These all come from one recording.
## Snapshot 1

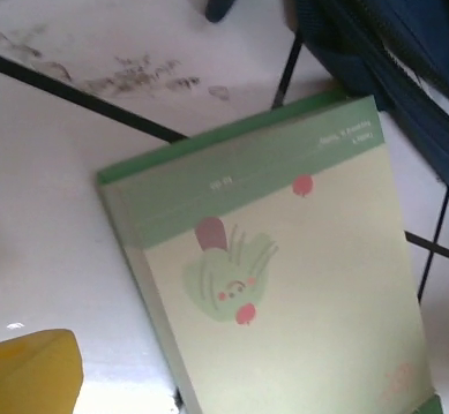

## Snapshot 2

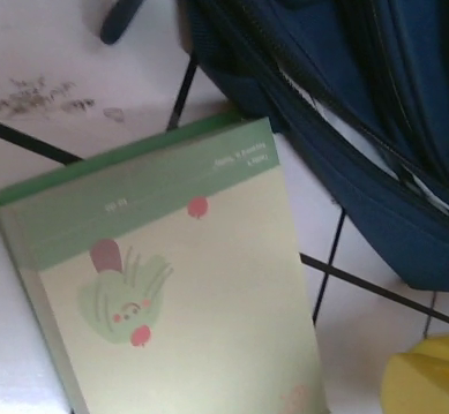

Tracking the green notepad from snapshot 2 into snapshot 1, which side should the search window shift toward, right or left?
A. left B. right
B.
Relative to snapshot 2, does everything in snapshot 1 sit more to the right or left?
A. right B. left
A.
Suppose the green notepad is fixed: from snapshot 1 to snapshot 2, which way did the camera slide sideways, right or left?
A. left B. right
B.
